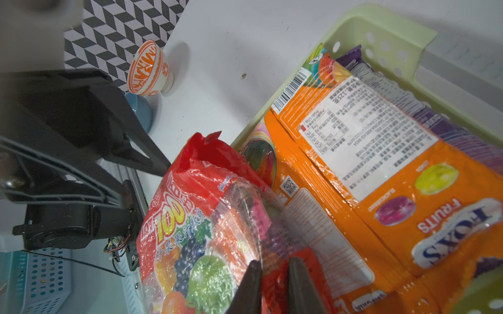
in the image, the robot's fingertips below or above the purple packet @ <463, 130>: below
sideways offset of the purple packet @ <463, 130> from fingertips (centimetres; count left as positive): -11.9
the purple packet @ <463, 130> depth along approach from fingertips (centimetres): 4.3
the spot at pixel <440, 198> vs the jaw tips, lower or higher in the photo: higher
